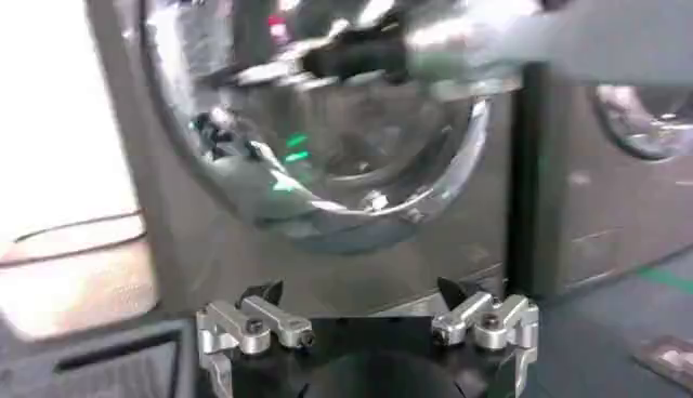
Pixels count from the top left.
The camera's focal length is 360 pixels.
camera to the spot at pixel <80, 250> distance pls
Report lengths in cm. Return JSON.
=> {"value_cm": 72.1}
